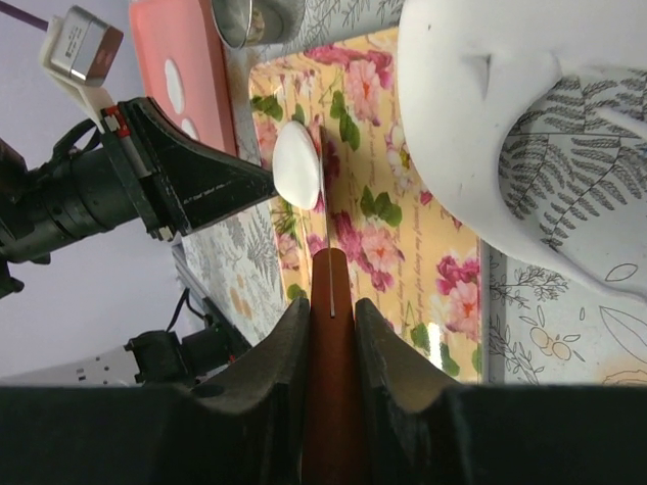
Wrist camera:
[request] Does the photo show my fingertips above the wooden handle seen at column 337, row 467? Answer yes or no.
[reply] yes
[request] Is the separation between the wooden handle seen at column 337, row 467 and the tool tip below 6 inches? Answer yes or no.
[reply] yes
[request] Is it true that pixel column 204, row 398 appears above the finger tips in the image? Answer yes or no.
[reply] no
